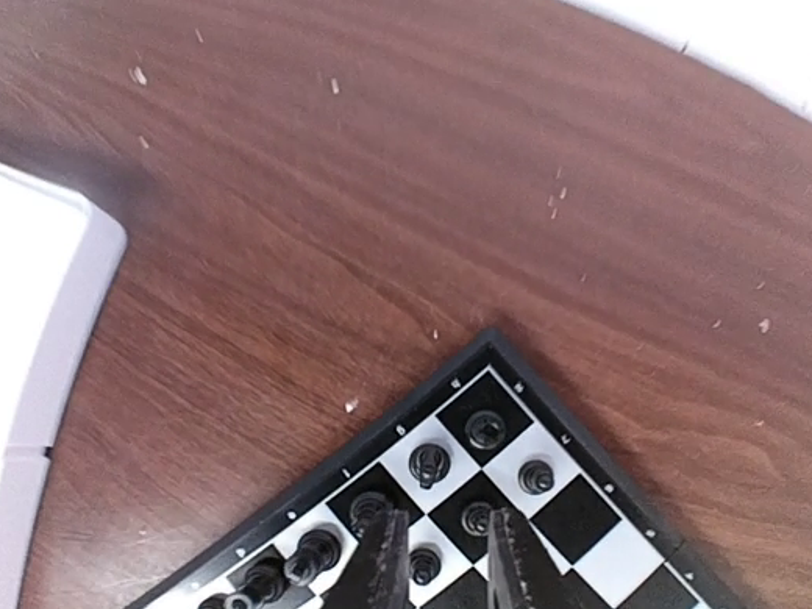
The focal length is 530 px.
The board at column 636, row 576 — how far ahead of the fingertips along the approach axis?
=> That'd be 6.1 centimetres.
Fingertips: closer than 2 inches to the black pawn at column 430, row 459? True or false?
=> false
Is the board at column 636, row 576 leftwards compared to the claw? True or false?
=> false
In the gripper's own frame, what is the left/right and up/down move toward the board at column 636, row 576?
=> To line the gripper up with the board at column 636, row 576 in its own frame, it should move 8.7 centimetres right and 12.9 centimetres down.
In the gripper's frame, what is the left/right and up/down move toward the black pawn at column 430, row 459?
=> Move the gripper 0.7 centimetres left and 8.0 centimetres down.
